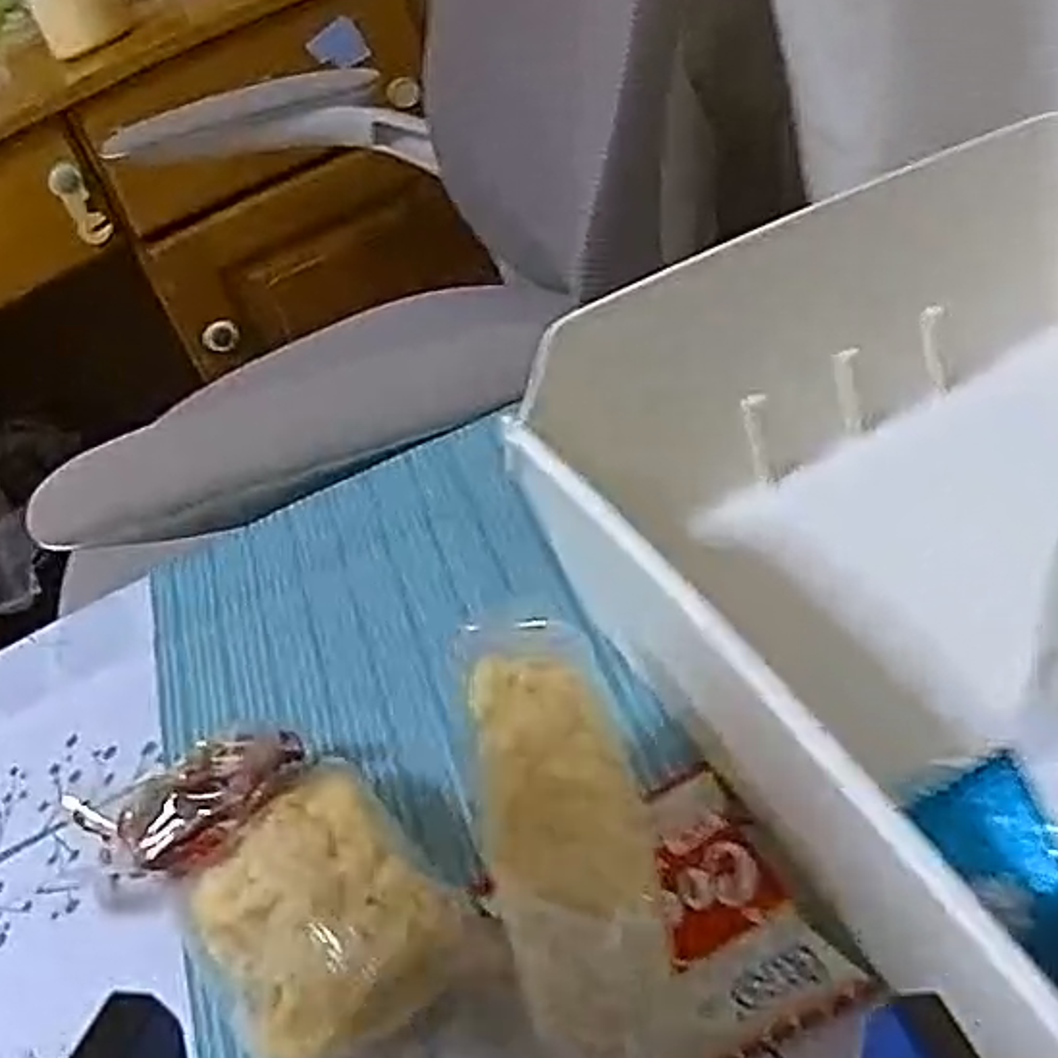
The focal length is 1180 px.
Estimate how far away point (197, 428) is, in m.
0.47
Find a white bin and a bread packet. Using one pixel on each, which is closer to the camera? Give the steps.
White bin: at (802, 461), depth: about 38.3 cm
Bread packet: at (320, 922), depth: about 28.6 cm
Depths: 28.6 < 38.3
Closer to the camera: bread packet
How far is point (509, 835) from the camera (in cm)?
23.8
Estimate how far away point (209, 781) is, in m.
0.32
